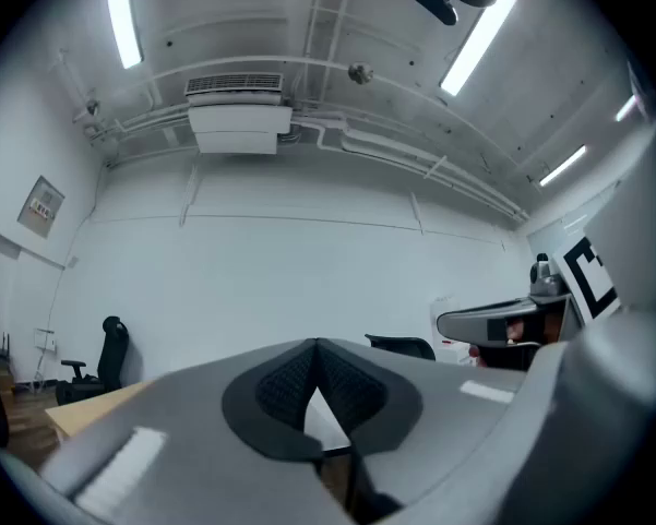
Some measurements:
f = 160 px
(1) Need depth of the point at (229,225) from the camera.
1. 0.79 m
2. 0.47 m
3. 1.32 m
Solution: 3
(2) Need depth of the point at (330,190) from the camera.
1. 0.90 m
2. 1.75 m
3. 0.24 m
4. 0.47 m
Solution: 2
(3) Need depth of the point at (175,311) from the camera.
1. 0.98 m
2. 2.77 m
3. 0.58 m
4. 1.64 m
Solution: 1
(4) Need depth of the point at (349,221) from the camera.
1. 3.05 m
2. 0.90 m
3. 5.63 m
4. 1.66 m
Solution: 4
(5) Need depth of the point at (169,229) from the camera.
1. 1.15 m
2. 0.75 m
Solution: 1
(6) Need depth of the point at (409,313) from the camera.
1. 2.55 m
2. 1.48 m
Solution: 2
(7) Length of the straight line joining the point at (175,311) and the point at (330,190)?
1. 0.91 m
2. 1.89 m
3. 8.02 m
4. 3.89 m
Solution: 2
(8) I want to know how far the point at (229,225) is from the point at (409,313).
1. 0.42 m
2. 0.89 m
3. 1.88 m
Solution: 3
